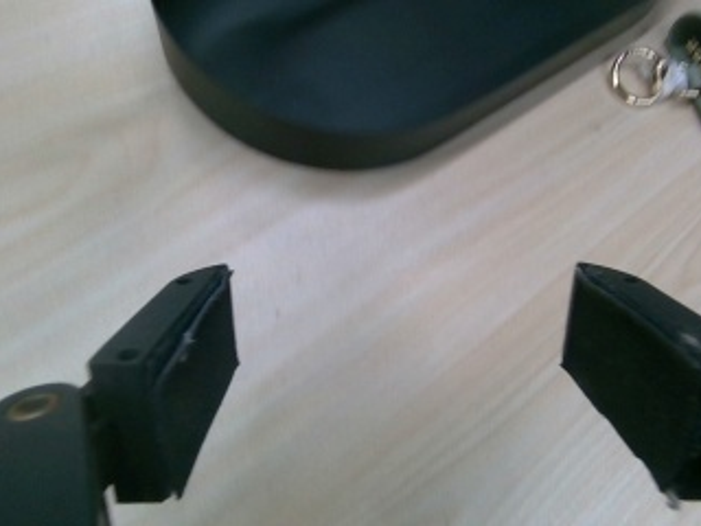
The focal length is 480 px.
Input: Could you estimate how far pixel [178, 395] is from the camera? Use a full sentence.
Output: By my estimate, pixel [178, 395] is 2.9 in from the camera.
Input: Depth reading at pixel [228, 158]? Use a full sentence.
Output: The camera is separated from pixel [228, 158] by 7.4 in.
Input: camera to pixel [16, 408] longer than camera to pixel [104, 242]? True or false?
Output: false
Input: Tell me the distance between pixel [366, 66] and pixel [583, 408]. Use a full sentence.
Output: From pixel [366, 66] to pixel [583, 408] it is 6.6 in.
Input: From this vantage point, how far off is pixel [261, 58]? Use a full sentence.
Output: The picture puts pixel [261, 58] at a depth of 8.0 in.
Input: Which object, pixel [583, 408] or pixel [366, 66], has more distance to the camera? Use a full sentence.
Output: Of pixel [583, 408] and pixel [366, 66], the camera is farther from pixel [366, 66].
